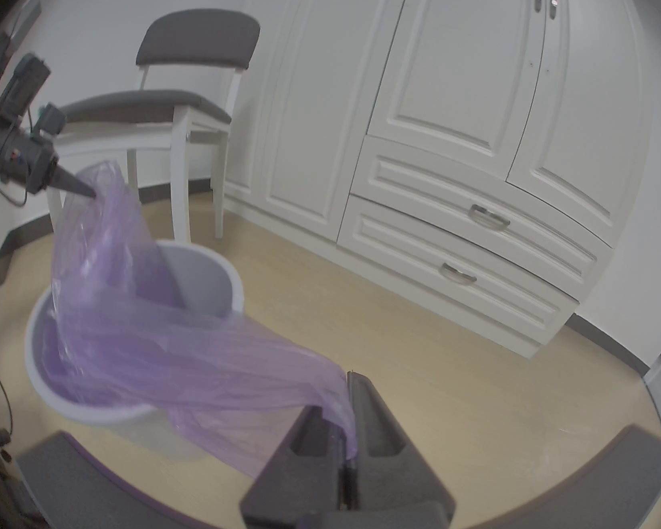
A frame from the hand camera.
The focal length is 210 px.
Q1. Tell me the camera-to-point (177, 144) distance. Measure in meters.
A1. Looks like 0.265 meters.

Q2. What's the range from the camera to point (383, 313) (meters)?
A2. Its depth is about 0.576 meters.

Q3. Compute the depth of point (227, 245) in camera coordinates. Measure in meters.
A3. 0.712 meters, roughly.

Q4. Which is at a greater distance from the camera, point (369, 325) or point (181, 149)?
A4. Point (369, 325), I'd say.

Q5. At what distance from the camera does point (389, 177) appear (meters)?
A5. Roughly 0.546 meters from the viewpoint.

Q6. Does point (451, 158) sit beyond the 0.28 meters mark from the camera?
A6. yes

